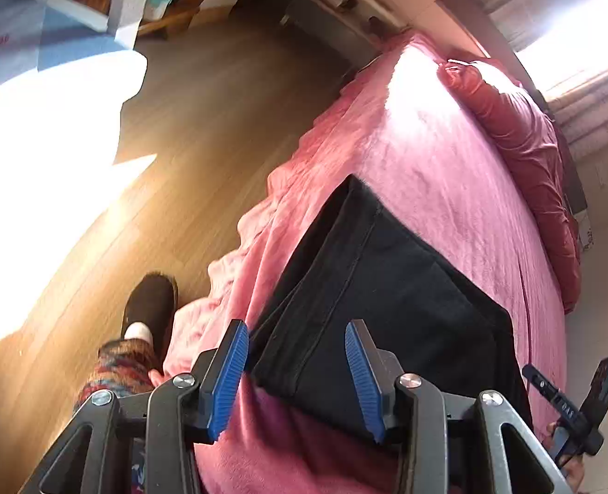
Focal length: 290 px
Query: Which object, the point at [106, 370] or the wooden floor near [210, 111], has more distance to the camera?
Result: wooden floor near [210, 111]
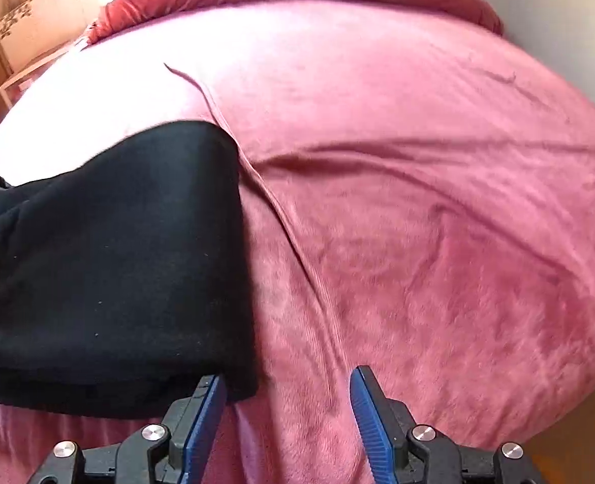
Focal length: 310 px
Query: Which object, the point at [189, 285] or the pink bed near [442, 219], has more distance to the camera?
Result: pink bed near [442, 219]
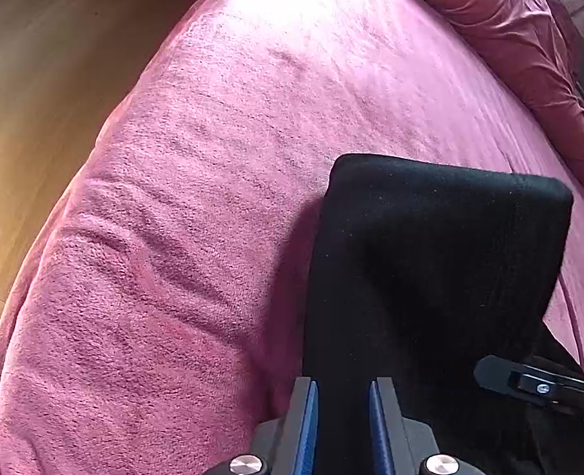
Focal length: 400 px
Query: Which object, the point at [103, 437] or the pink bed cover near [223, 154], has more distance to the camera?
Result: pink bed cover near [223, 154]
